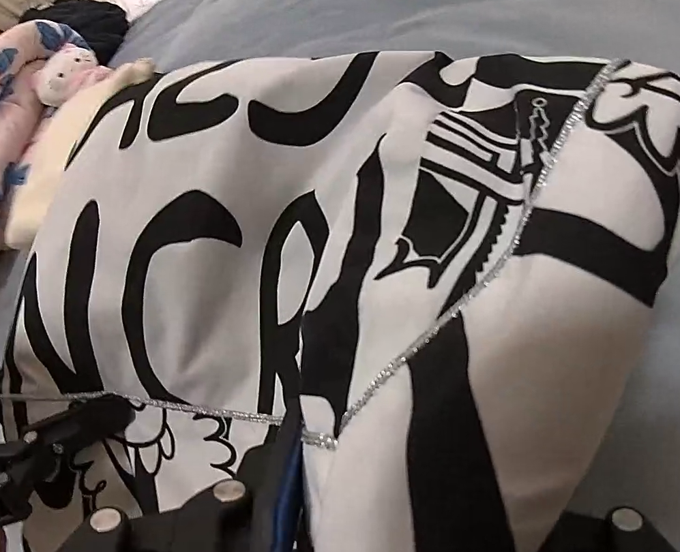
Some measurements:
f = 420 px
Question: Given the point at 55,345 and the point at 556,510, return the one farther from the camera. Reply in plain English.
Answer: The point at 55,345 is further away.

Question: Which is further off, the point at 341,42 or the point at 654,471? Reply in plain English.
Answer: The point at 341,42 is the more distant one.

Question: Tell me how far into the scene the point at 348,501 sits, measured from the camera. Reply in plain English.
Answer: It's roughly 6.3 cm from the lens.

Question: the depth at the point at 663,467? Reply in plain English.
Answer: It's 13.1 cm away.

Question: What distance separates the point at 644,486 from the camera? Reply in plain English.
Answer: 13.2 cm or so.

Question: Can you measure the point at 341,42 to the point at 644,486? Reply in plain English.
Answer: About 46.1 cm.

